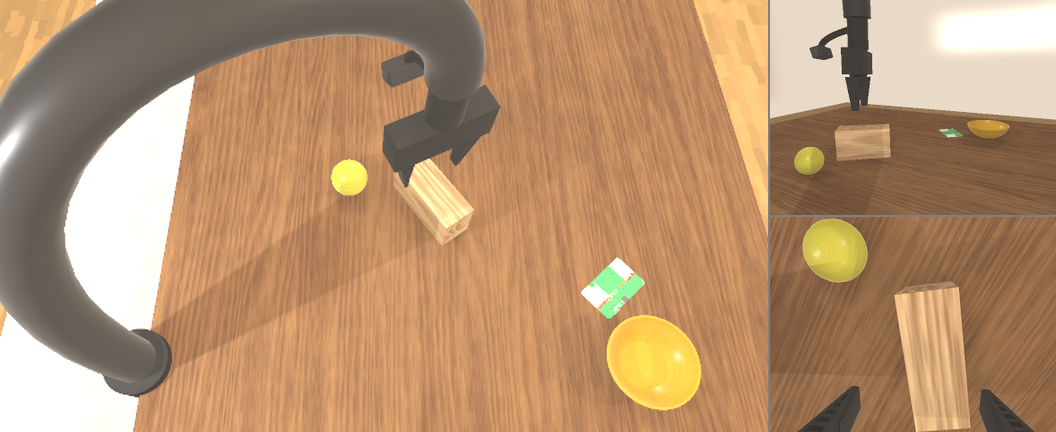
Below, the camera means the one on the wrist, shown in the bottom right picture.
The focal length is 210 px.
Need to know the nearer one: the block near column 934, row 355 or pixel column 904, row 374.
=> Between the block near column 934, row 355 and pixel column 904, row 374, the one that comes first in depth is the block near column 934, row 355.
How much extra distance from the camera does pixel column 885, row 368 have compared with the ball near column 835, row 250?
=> Depth-wise, pixel column 885, row 368 exceeds the ball near column 835, row 250 by 0.085 m.
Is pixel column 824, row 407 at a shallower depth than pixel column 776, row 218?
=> No
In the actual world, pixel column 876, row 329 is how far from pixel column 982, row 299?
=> Pixel column 876, row 329 and pixel column 982, row 299 sit about 0.125 m from each other.
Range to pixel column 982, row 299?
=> In camera coordinates, pixel column 982, row 299 has a depth of 0.233 m.
